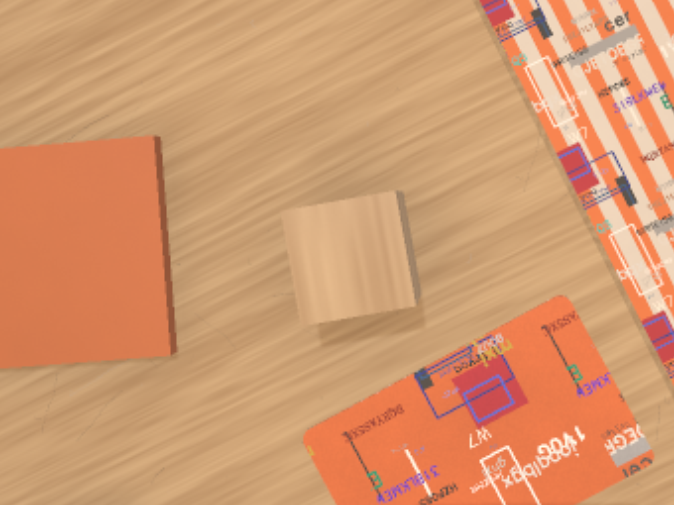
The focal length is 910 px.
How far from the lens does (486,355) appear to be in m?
0.26

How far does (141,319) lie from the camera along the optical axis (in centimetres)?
26.5

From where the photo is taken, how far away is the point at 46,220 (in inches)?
10.53

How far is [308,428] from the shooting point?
26.7 cm

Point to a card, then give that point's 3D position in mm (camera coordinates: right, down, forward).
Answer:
(478, 446), at (40, 55, 259)

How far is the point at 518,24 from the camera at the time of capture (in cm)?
112.1

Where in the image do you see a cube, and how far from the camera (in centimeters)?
(351, 258), 23.2 centimeters

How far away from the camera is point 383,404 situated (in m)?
0.26

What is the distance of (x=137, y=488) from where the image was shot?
0.901ft

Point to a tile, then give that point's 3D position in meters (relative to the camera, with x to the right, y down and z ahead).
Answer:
[58, 254], at (-0.078, 0.000, 0.268)
